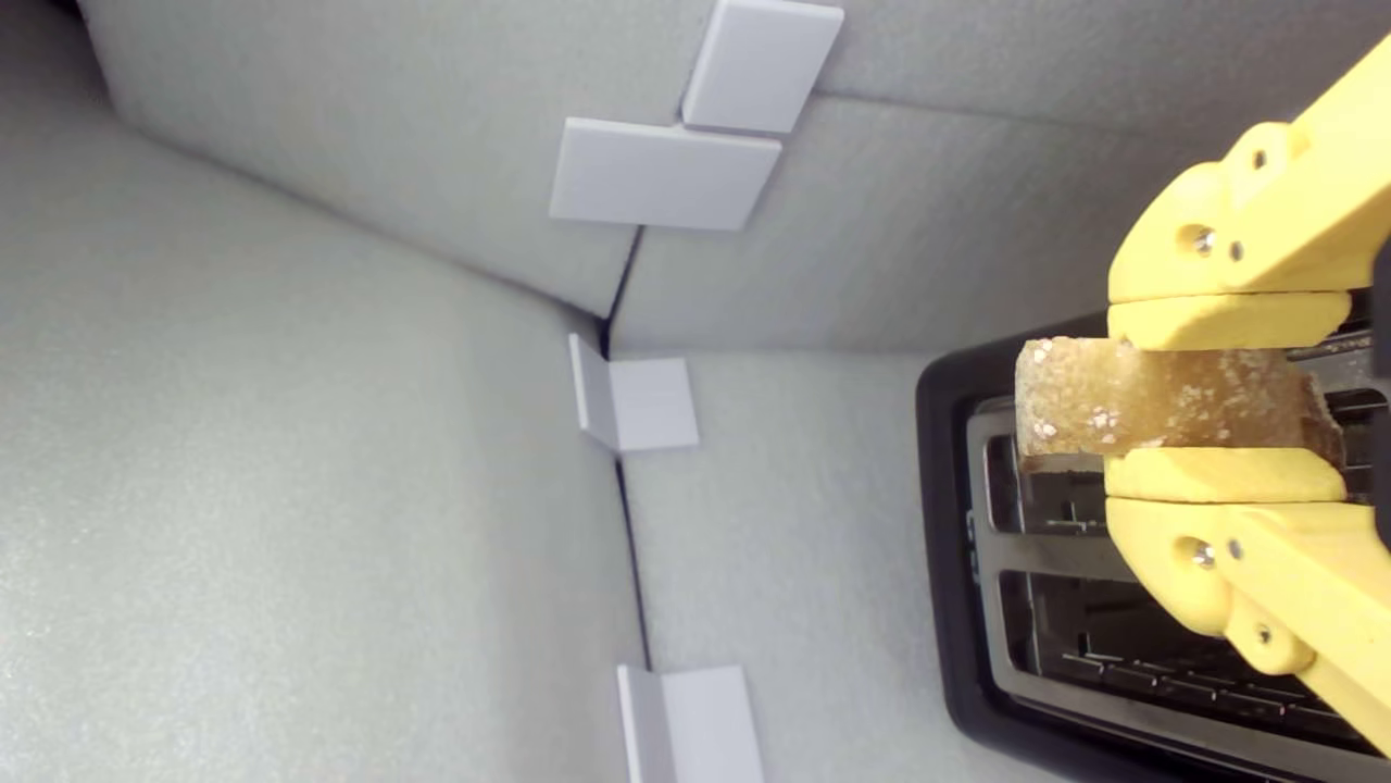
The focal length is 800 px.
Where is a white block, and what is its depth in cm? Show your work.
Position in the image: (649, 175)
Edge pixels: (558, 167), (764, 184)
Apparent span = √((764 - 558)² + (184 - 167)²) = 207 px
True span ≈ 12.9 cm
Distance = focal length · true span / apparent span = 800 · 12.9 / 207 = 49.9 cm
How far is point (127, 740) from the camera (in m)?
0.267
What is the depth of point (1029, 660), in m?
0.466
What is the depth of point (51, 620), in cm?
26.6
